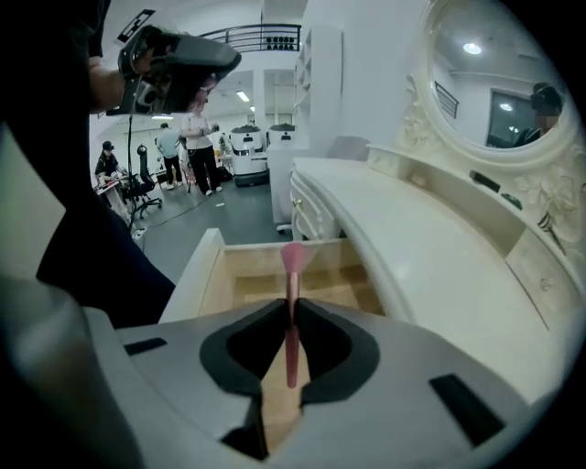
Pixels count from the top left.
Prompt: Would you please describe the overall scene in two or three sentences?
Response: A gripper holds a pink brush upright above an open drawer in a cream-coloured piece of furniture. Someone dressed in dark clothing stands close by on the left. Several other people and some white machines are visible in the bright room behind.

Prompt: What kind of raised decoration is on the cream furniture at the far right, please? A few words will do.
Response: Carved floral and leafy shapes

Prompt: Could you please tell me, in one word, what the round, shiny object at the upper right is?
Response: Mirror

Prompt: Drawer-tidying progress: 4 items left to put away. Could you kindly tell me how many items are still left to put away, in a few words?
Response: 4 items

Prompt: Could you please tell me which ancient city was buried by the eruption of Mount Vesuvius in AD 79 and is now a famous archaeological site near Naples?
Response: The city was Pompeii.

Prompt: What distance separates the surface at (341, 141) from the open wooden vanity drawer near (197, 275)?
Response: Roughly 118.2 centimeters

